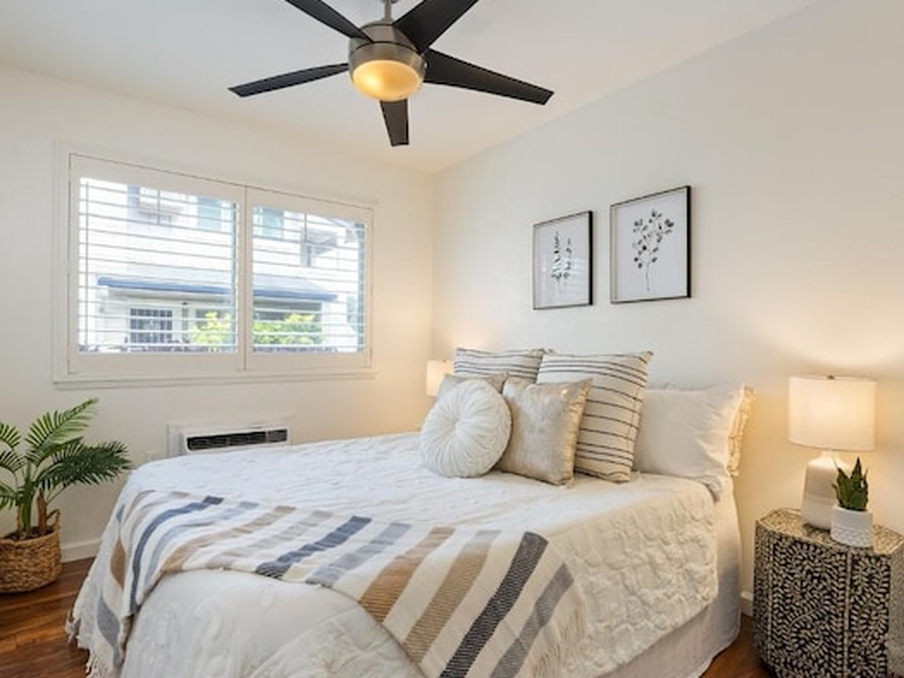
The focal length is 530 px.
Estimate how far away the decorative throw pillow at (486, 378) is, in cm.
248.3
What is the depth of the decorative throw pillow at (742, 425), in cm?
223.6
